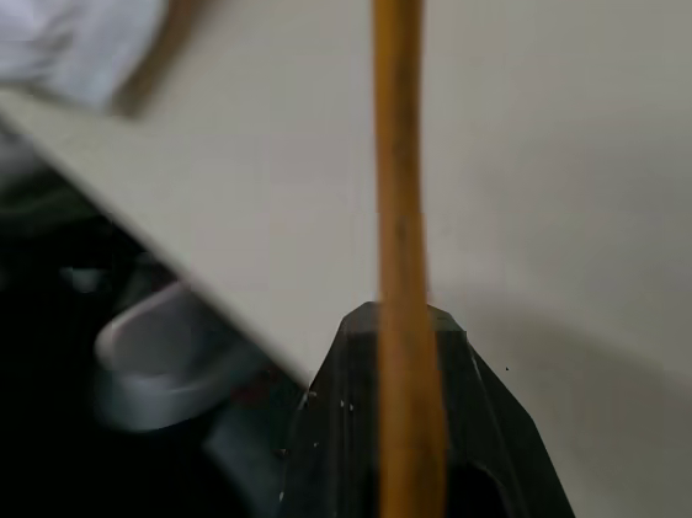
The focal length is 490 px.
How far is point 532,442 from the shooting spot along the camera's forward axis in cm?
6.4

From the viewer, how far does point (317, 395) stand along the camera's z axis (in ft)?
0.219

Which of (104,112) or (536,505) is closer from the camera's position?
(536,505)

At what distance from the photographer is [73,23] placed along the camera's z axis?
18.4 centimetres

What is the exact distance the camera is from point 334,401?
6.4 cm

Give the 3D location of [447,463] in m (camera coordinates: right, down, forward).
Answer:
(0.013, 0.026, 0.060)

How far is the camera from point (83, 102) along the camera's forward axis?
18.5 cm

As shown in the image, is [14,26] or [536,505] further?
[14,26]

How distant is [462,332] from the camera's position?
0.073 metres

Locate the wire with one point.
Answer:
(398, 163)

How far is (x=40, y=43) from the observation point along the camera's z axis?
0.624 ft

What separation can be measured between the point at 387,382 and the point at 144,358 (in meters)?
0.323

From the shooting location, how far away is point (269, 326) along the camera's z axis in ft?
0.490

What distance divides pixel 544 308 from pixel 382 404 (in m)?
0.066

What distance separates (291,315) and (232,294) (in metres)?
0.024

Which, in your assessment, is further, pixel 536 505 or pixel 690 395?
pixel 690 395

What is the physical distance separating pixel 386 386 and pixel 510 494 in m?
0.020

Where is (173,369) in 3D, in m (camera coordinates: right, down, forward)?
(-0.127, 0.082, 0.353)
